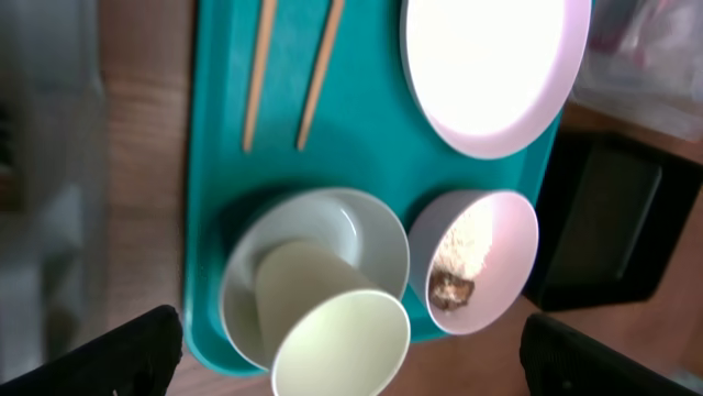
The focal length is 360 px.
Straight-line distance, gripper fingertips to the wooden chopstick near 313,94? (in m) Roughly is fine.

0.16m away.

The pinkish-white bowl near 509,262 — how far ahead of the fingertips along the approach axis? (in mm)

193mm more.

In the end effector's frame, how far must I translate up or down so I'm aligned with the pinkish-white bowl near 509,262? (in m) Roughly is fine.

You'd move 0.12m down.

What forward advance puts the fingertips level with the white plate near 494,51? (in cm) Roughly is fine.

That'd be 23cm.

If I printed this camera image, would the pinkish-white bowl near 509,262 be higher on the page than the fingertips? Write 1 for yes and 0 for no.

1.

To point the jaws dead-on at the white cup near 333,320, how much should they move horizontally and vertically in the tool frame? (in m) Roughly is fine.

It's 0.01m to the left and 0.05m down.

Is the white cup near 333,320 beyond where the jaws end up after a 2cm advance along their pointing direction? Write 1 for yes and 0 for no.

1

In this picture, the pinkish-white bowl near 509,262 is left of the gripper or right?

Confirmed: right.

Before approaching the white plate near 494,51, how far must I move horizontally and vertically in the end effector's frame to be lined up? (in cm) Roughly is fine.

You'd move 11cm to the right and 5cm up.

